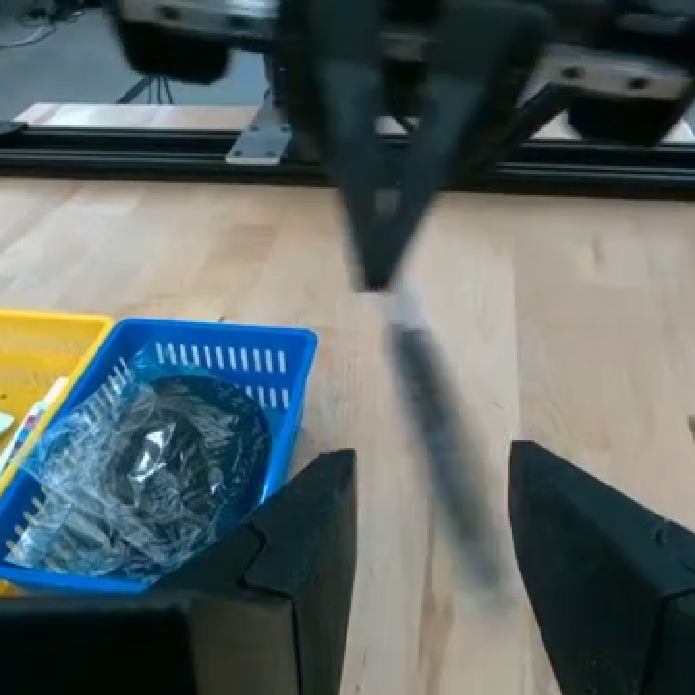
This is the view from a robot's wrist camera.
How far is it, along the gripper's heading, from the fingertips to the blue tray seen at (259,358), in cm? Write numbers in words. twenty-two centimetres
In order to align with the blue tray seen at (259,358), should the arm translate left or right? left
